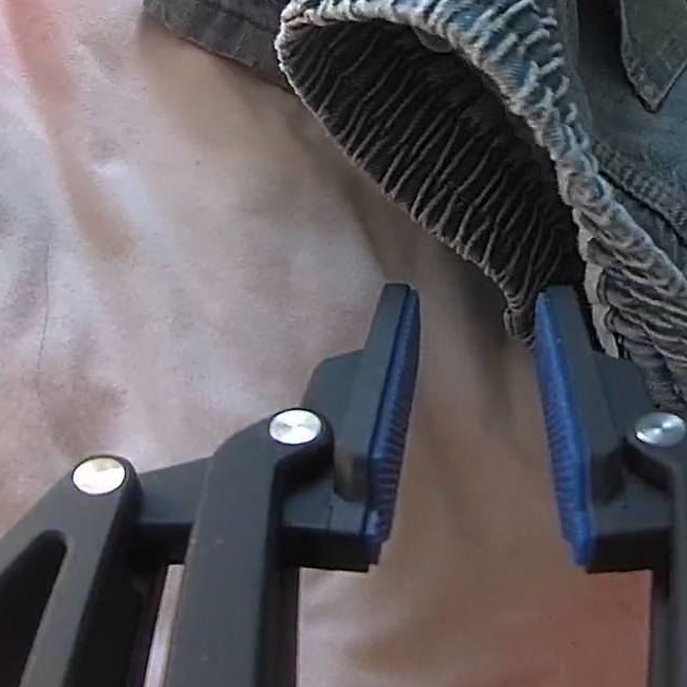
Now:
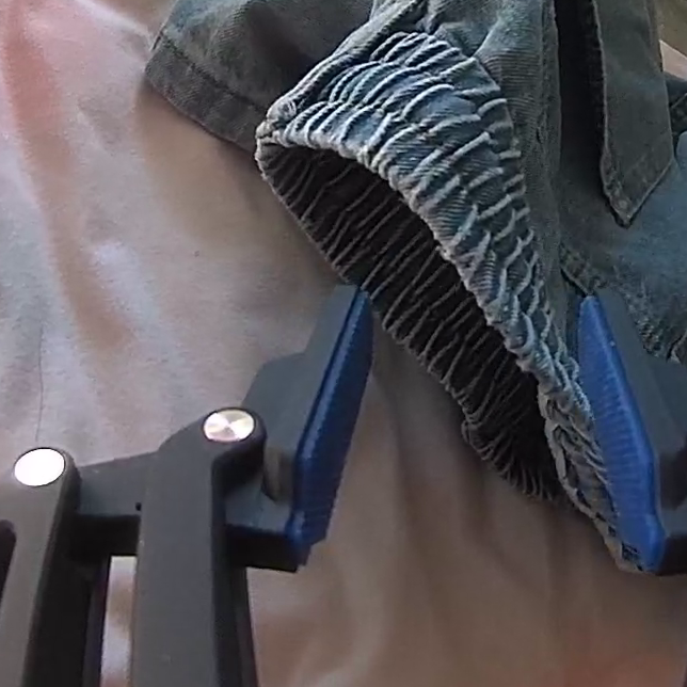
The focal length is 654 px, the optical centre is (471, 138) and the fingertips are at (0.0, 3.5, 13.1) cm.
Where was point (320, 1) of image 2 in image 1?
out of view
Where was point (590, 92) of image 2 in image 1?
out of view
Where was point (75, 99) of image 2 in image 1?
[74, 35]
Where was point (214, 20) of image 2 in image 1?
out of view
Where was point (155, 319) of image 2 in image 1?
[157, 227]
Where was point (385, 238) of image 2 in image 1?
[405, 124]
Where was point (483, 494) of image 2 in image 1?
[502, 380]
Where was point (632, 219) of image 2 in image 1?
[659, 104]
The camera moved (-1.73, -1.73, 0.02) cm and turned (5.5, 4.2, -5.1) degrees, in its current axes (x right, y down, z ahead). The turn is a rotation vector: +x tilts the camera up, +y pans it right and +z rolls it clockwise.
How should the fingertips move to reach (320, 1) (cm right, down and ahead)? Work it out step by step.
Match in image 1: out of view, so can't triangulate
Depth by eye ≈ 22.2 cm
Right of the camera ≈ -5.3 cm
Down from the camera ≈ -4.8 cm
From the fingertips = (right, down, depth) - fingertips = (-5.3, -4.8, 22.2) - (0.0, 3.5, 13.1) = (-5.3, -8.3, 9.1) cm
Would closing now pinch that exact spot? no
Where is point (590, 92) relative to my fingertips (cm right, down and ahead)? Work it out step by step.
Match in image 1: out of view, so can't triangulate
Depth by eye ≈ 25.4 cm
Right of the camera = (x - centre x) × depth / focal length = (590 - 471) × 25.4 / 654 = 4.6 cm
Down from the camera = (y - centre y) × depth / focal length = (92 - 138) × 25.4 / 654 = -1.8 cm
From the fingertips = (right, down, depth) - fingertips = (4.6, -1.8, 25.4) - (0.0, 3.5, 13.1) = (4.6, -5.3, 12.3) cm
Would closing now pinch that exact spot? no
